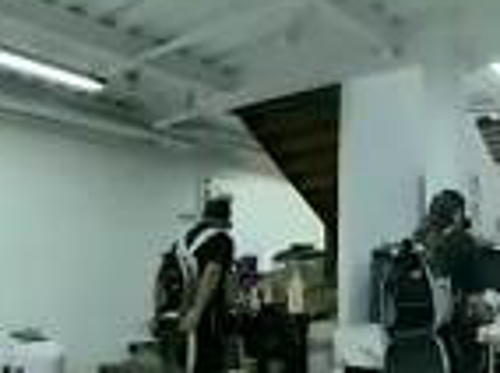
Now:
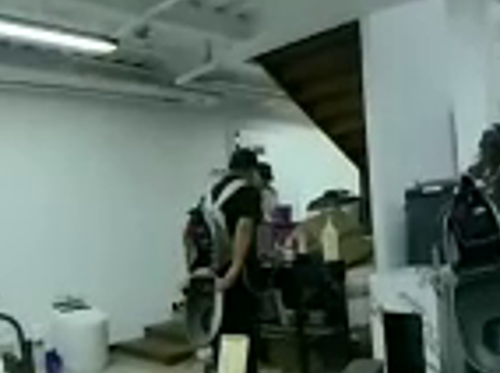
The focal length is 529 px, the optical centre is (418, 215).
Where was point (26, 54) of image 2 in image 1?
[12, 83]
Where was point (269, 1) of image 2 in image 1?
[255, 58]
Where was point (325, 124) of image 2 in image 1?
[296, 179]
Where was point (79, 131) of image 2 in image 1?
[54, 164]
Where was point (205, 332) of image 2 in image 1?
[181, 369]
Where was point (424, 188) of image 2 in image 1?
[390, 249]
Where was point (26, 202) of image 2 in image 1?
out of view
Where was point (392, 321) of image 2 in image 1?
out of view
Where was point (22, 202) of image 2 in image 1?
out of view
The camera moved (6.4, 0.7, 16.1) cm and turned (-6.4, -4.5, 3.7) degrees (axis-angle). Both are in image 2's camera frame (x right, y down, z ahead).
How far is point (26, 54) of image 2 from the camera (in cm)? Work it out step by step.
Same point in image 1: (12, 83)
Lens distortion: too large to triangulate
Estimated depth ≈ 373.2 cm
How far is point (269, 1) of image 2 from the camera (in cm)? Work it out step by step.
Same point in image 1: (255, 58)
Lens distortion: too large to triangulate
Estimated depth ≈ 386.5 cm
